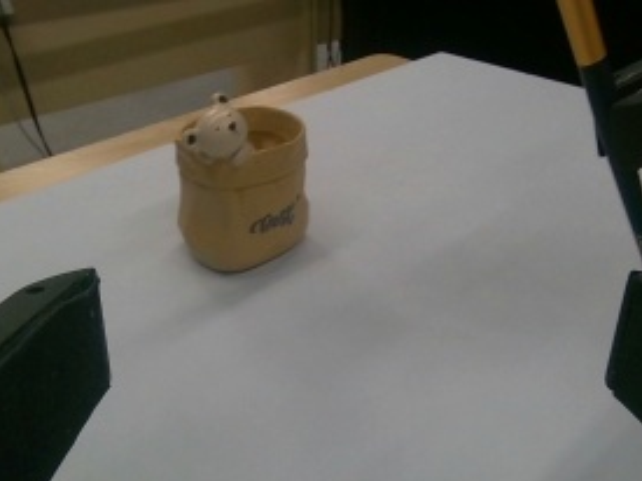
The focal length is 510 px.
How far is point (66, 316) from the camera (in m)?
0.08
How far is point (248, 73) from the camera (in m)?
2.18
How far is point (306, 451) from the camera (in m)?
0.22
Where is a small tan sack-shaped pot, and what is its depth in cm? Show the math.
Location: (243, 199)
Opposite edges: (241, 110), (241, 269)
Apparent size = 269 - 110 = 159 px
Actual size: about 9.3 cm
Distance = focal length * actual size / apparent size = 510 * 9.3 / 159 = 29.8 cm
